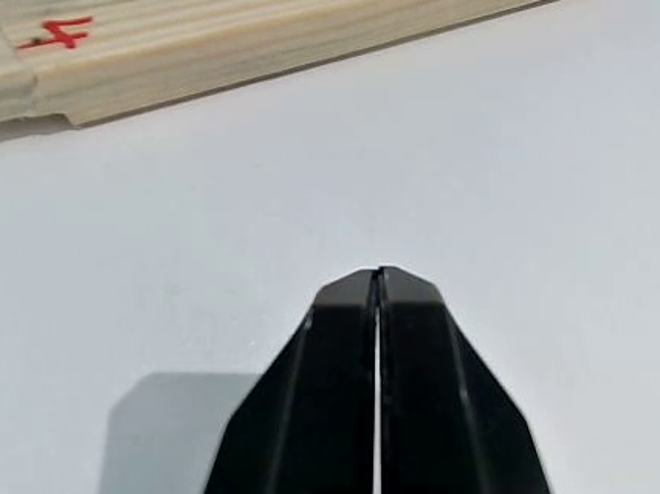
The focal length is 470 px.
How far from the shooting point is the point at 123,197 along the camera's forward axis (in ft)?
0.420

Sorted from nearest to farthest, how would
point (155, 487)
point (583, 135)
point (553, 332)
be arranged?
point (155, 487)
point (553, 332)
point (583, 135)

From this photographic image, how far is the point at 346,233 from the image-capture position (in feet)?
0.422

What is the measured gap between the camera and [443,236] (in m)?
0.130

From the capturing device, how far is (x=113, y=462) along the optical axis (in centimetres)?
10.0

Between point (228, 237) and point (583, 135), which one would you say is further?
point (583, 135)

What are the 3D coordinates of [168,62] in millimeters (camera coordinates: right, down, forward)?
(-42, -48, 129)

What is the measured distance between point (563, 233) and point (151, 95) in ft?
0.405

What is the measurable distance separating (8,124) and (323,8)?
0.297ft

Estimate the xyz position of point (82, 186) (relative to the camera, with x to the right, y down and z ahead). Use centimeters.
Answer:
(-6.3, -1.5, 12.8)

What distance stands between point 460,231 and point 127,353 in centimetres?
9.0

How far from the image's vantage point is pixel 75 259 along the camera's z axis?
0.392 feet

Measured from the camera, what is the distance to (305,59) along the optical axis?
147mm

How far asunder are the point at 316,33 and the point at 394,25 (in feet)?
0.091

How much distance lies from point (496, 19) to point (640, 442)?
150 millimetres

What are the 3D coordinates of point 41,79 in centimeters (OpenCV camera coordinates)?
(-6.8, -4.0, 12.0)

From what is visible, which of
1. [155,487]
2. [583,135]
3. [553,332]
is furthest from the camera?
[583,135]

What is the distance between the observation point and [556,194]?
14.0 cm

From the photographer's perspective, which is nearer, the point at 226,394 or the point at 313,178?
the point at 226,394

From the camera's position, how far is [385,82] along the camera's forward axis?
15.4 centimetres

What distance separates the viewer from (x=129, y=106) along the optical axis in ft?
0.443

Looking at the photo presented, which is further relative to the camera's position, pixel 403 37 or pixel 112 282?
pixel 403 37
